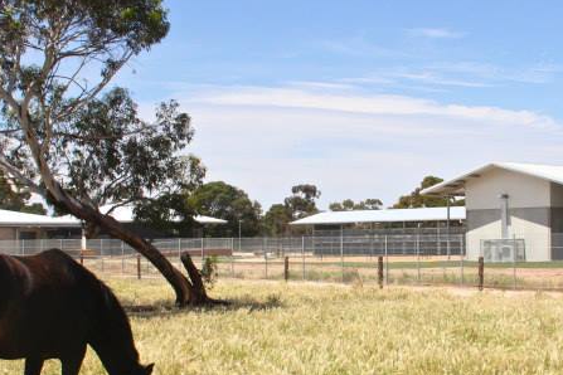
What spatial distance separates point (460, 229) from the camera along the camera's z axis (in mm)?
64265

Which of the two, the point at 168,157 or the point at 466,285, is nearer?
the point at 168,157

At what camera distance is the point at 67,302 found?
631 centimetres

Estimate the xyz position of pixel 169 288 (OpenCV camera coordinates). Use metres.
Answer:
(-3.66, 3.34, 27.84)

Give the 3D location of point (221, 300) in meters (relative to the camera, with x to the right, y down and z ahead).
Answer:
(-1.53, 2.88, 21.57)

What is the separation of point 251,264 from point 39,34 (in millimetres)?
25200

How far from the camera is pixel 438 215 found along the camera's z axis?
70521 millimetres

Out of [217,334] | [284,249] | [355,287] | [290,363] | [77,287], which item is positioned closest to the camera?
[77,287]

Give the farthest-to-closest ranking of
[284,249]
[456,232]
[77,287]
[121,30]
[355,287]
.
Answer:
[456,232], [284,249], [355,287], [121,30], [77,287]

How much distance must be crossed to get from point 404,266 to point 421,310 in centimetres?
2260

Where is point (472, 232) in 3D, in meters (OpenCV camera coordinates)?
(10.48, 2.46, 45.73)

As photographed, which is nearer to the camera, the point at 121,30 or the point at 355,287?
the point at 121,30

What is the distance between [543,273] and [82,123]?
17589 mm

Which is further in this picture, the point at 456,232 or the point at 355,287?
the point at 456,232

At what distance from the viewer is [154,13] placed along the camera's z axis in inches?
821

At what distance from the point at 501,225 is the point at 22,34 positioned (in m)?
30.0

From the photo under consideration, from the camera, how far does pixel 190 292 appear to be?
2105cm

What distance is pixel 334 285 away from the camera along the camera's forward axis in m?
28.7

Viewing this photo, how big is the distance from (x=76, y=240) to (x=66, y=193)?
3854 cm

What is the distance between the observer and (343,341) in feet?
37.0

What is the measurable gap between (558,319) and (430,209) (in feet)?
199

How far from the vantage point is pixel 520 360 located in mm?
9335

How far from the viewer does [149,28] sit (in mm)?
21018
